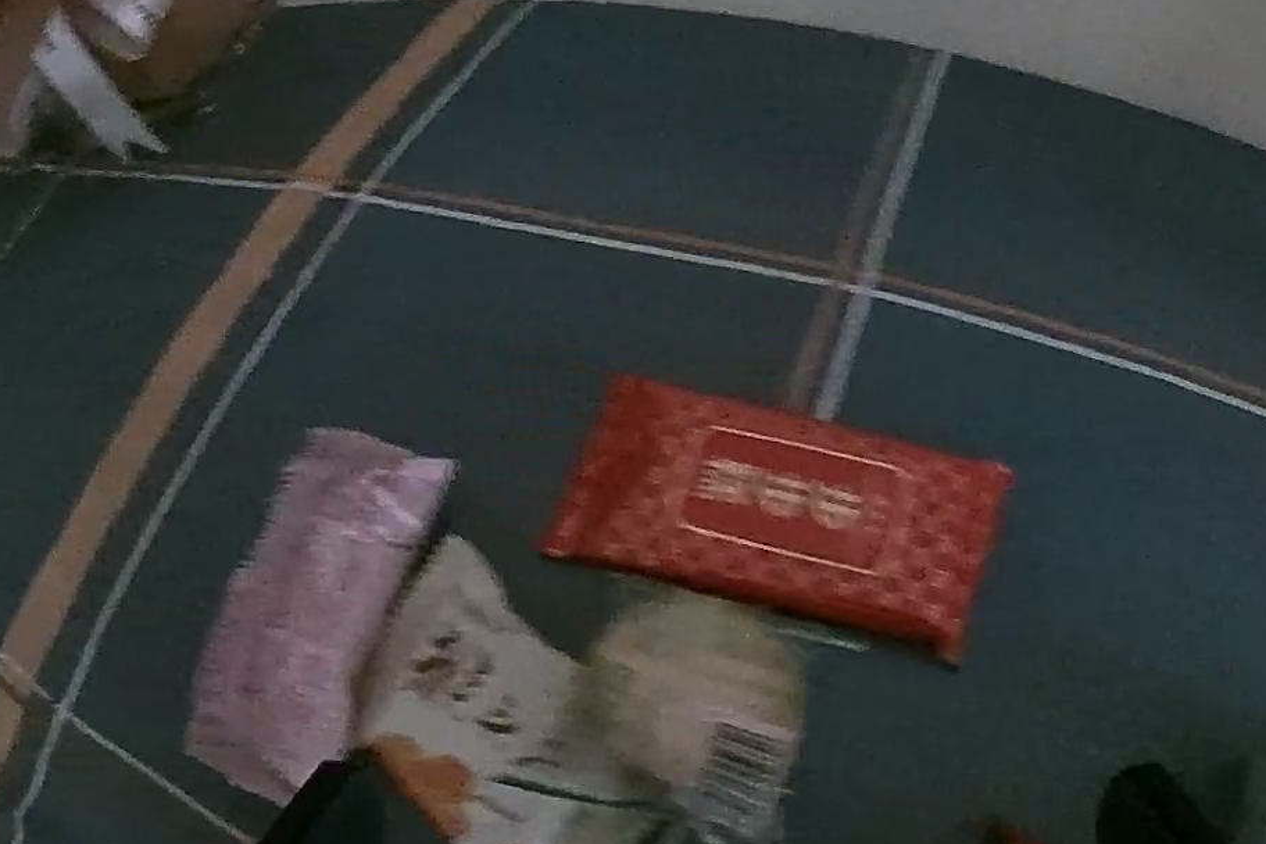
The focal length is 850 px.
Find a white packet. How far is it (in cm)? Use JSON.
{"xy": [485, 755], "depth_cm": 19.5}
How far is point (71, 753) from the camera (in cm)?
20.9
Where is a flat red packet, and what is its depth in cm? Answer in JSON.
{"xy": [779, 512], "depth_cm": 22.9}
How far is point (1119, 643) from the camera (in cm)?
21.9
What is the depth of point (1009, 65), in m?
0.33
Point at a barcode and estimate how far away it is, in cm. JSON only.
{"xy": [729, 739], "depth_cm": 18.3}
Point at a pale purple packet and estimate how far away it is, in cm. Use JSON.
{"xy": [318, 610], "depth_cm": 19.3}
